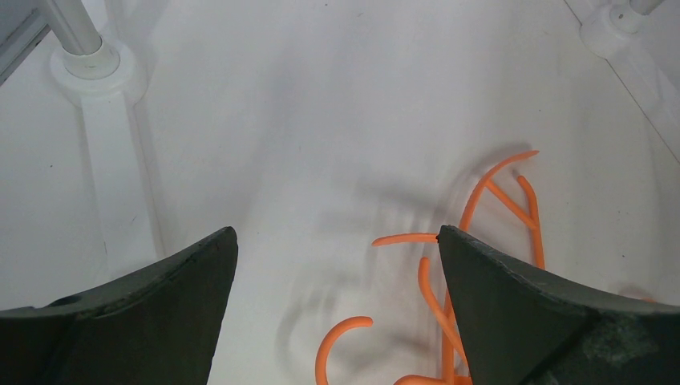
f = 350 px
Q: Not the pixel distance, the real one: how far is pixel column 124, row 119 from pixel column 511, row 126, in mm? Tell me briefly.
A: ~338 mm
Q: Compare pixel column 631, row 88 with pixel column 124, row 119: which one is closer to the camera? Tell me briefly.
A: Going with pixel column 124, row 119.
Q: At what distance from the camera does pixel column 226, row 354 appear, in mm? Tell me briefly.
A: 226 mm from the camera.
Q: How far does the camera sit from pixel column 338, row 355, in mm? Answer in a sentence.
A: Its depth is about 237 mm.
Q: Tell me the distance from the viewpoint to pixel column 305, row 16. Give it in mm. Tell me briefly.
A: Looks like 346 mm.
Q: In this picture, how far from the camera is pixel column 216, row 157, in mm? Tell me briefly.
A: Looks like 275 mm.
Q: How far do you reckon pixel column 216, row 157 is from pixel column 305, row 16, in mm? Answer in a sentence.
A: I'd say 178 mm.
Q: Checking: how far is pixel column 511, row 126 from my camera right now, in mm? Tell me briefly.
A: Roughly 335 mm.
